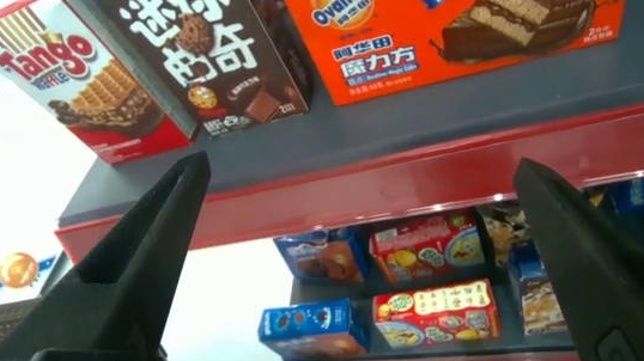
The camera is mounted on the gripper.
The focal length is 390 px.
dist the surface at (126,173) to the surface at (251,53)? 165 mm
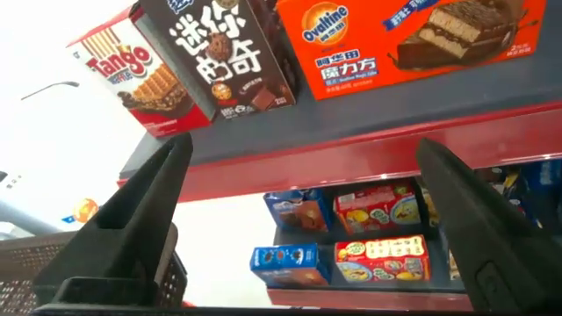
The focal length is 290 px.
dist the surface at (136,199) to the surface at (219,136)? 217 mm
